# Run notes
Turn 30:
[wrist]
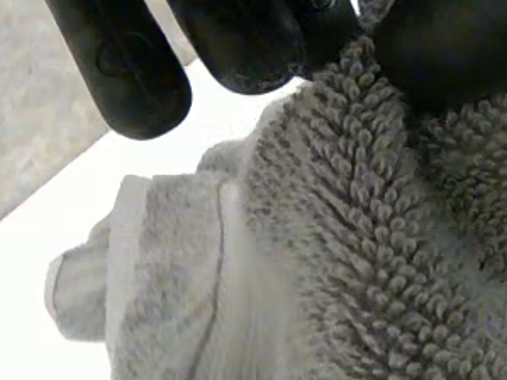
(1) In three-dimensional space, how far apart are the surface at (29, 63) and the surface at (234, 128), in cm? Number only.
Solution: 22.9
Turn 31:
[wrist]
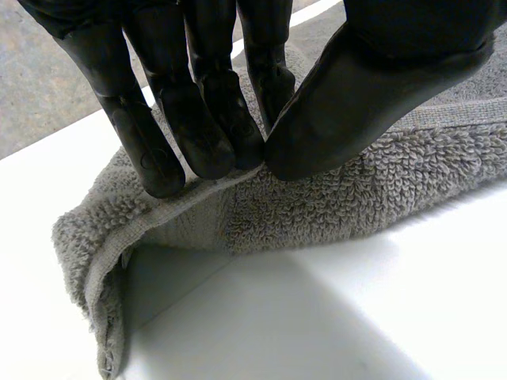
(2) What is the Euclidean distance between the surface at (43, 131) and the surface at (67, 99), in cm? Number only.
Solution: 6.8
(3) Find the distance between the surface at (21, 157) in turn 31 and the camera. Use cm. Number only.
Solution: 49.1
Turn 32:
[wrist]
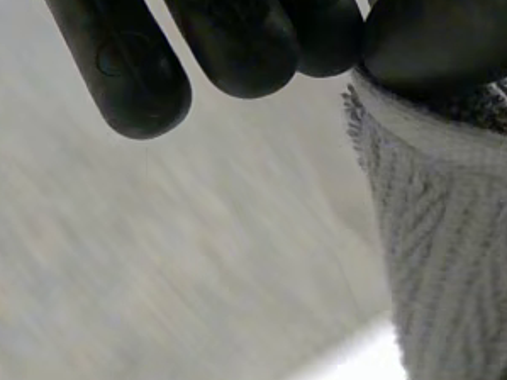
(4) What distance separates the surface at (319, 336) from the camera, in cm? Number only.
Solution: 63.3
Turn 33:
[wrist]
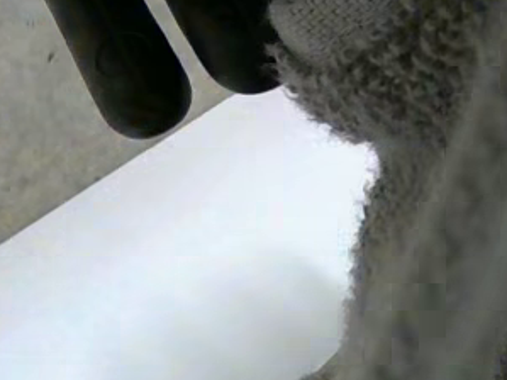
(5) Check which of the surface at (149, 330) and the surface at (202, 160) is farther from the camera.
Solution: surface at (202, 160)
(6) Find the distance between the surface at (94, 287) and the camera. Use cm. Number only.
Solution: 41.3
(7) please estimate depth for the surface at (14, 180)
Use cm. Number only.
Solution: 52.2
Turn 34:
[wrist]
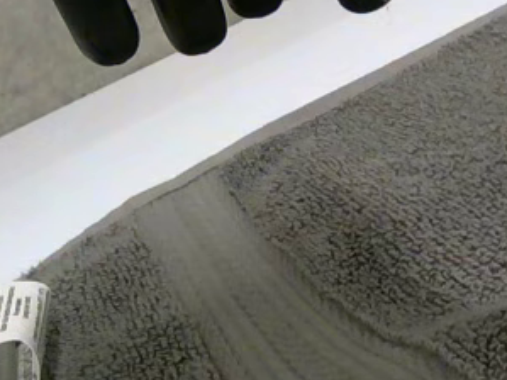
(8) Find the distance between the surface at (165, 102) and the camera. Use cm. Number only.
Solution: 51.5
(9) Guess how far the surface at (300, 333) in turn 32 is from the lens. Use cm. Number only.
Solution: 62.7
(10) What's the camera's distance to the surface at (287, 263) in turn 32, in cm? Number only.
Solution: 62.1
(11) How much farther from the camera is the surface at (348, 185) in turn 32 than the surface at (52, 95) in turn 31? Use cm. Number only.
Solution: 11.7
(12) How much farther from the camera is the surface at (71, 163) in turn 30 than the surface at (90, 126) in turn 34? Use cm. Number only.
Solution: 9.1
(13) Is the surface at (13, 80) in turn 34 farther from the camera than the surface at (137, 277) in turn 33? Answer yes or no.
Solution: yes
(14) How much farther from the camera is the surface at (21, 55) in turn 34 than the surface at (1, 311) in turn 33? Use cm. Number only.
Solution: 14.3
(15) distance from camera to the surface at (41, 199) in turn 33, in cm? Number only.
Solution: 53.3
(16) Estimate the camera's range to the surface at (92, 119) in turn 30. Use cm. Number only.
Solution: 64.3
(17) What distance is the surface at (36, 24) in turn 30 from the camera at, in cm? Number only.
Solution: 60.5
